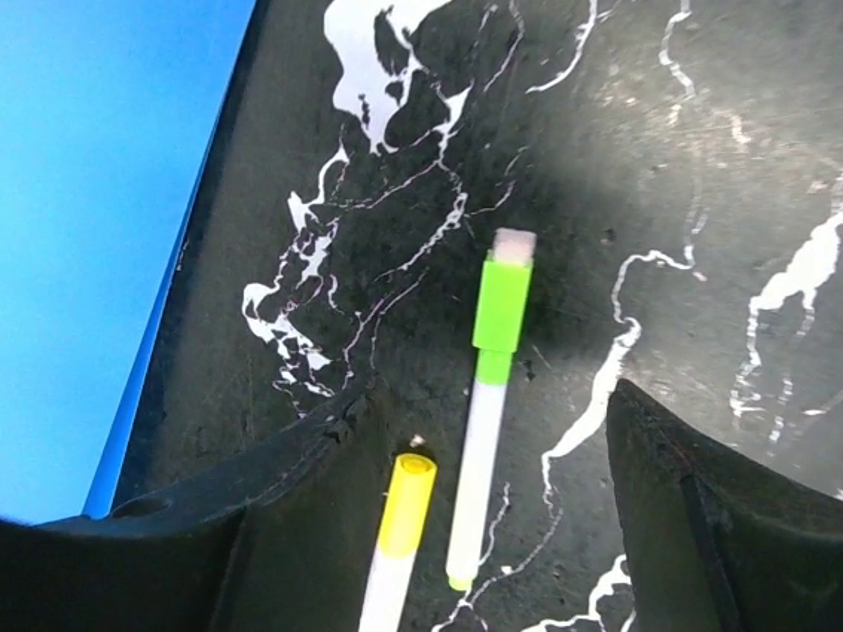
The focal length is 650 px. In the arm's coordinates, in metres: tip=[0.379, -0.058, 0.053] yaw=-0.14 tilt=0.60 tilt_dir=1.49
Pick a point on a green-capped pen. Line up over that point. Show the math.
Green-capped pen: at (489, 384)
Where the gripper would land: (500, 357)
Error right in the picture ≈ -0.003 m
Error up in the picture ≈ -0.008 m
Picture right, in the arm's axes = (cos(yaw), sin(yaw)) = (cos(-0.14), sin(-0.14)) = (0.990, -0.140)
Picture up, in the arm's axes = (-sin(yaw), cos(yaw)) = (0.140, 0.990)
Move = error right × picture right + error up × picture up = -0.003 × (0.990, -0.140) + (-0.008) × (0.140, 0.990) = (-0.004, -0.007) m
New position = tip + move = (0.379, -0.058) + (-0.004, -0.007) = (0.375, -0.065) m
Length of the move = √((-0.004)² + (-0.007)²) = 0.008 m
Already lined up (within 0.02 m)? 0.008 < 0.02, so yes
